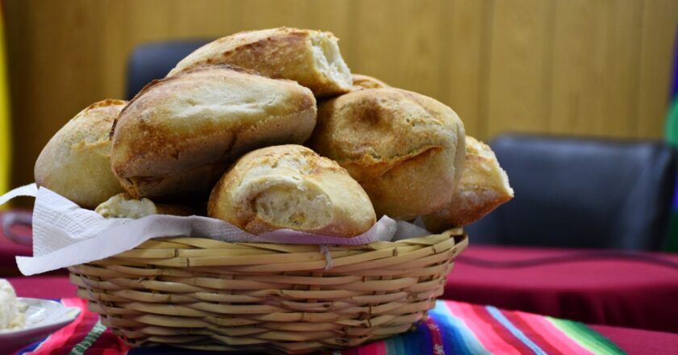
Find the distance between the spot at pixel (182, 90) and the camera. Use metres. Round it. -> Close to 0.74 m.
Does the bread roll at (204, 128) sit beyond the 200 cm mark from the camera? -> no
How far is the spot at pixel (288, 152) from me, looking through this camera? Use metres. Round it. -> Depth: 0.73 m.
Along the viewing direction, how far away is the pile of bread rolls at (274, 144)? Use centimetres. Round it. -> Estimated at 78 cm.
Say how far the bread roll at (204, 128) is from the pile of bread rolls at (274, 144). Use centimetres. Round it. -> 6 cm or so.
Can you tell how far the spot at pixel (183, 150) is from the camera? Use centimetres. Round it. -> Maybe 73 cm.
